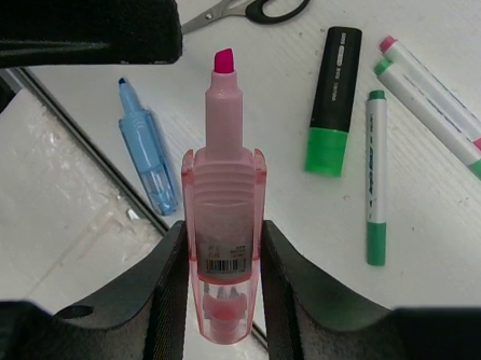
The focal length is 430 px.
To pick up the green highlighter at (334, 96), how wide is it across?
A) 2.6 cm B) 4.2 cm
A)
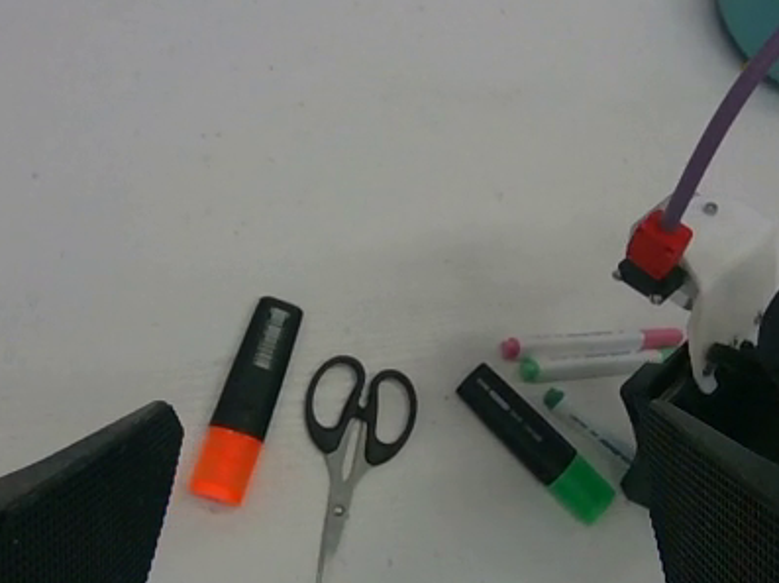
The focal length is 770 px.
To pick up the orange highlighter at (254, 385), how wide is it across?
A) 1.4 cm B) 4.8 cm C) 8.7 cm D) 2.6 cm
D)
